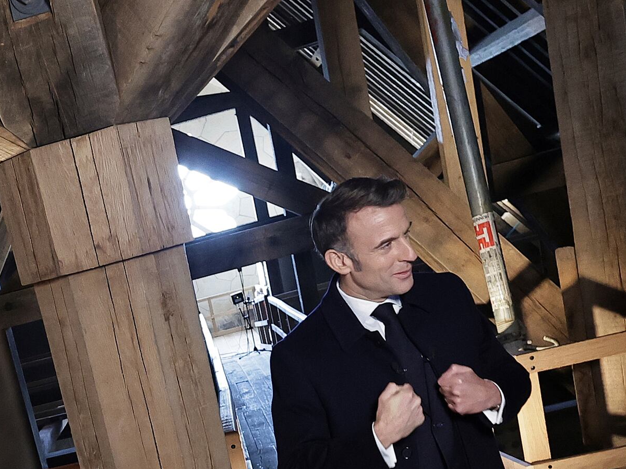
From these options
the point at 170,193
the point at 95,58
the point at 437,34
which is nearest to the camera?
the point at 95,58

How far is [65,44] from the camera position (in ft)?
3.94

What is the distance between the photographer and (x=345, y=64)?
383 centimetres

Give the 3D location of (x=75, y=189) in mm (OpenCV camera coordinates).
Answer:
(-498, -93, 1434)

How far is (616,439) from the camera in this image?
2.89 metres

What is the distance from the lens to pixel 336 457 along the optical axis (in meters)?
1.75

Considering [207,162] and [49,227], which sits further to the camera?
[207,162]

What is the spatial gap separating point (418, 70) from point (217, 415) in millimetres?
3183

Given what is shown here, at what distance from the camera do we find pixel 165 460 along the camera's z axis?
152cm

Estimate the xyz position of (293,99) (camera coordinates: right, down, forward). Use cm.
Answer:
(-10, -68, 350)

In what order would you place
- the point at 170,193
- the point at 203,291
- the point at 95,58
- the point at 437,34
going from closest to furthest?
the point at 95,58 → the point at 170,193 → the point at 437,34 → the point at 203,291

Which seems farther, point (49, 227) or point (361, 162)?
point (361, 162)

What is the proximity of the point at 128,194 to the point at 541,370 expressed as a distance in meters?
1.80

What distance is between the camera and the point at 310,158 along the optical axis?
3726 millimetres

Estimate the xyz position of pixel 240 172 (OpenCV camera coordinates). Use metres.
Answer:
(-0.44, -0.37, 4.16)

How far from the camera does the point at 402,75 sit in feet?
23.0

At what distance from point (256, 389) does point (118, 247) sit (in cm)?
655

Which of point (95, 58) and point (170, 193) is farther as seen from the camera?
point (170, 193)

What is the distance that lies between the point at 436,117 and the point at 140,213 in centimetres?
217

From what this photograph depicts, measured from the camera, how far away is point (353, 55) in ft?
12.6

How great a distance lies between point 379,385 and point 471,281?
1.59 metres

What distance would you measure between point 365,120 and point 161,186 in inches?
84.8

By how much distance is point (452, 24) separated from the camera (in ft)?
10.3
